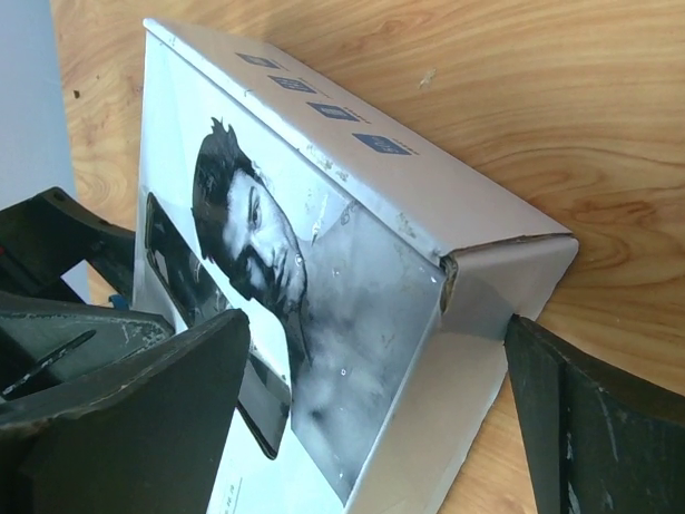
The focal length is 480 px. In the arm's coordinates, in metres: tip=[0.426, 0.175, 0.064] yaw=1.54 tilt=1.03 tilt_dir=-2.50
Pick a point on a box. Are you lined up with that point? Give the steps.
Box: pixel (321, 225)
Spot straight below the gripper: (374, 322)
Gap right in the image ≈ -0.006 m
Gap up in the image ≈ 0.030 m
Image right, in the arm's axes = (cos(yaw), sin(yaw)) = (cos(1.54), sin(1.54)) = (0.031, 1.000)
Image up, in the arm's axes = (-sin(yaw), cos(yaw)) = (-1.000, 0.031)
Move = gap right × image right + gap up × image up = -0.006 × (0.031, 1.000) + 0.030 × (-1.000, 0.031) = (-0.030, -0.005) m
Goal = tip + move = (0.426, 0.175) + (-0.030, -0.005) = (0.396, 0.170) m
Length of the move = √((-0.030)² + (-0.005)²) = 0.030 m
Lined up (within 0.02 m)? 0.030 ≥ 0.02, so no
